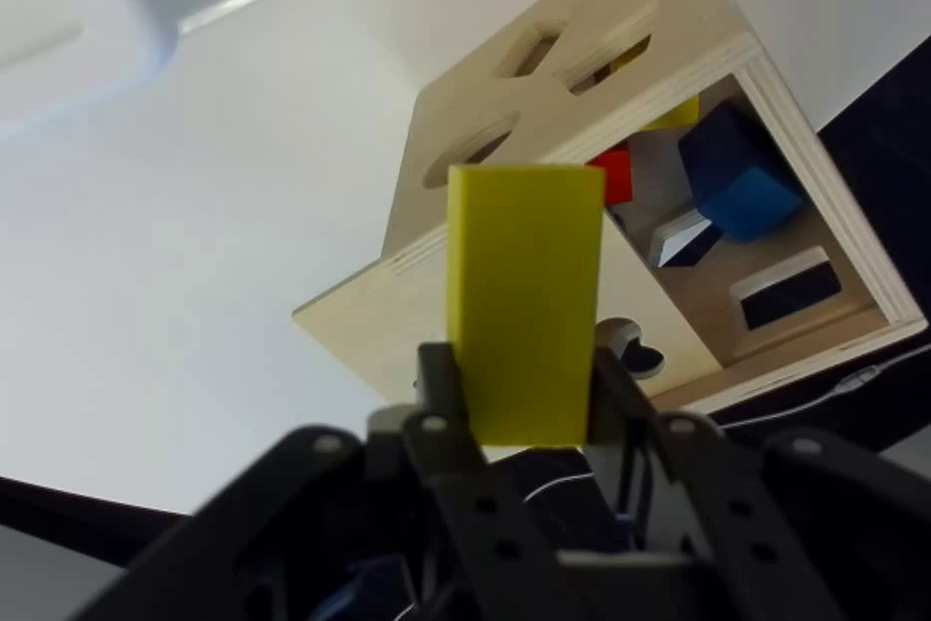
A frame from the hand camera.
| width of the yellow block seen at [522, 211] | 31 mm |
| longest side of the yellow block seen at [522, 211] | 59 mm |
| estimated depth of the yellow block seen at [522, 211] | 150 mm |
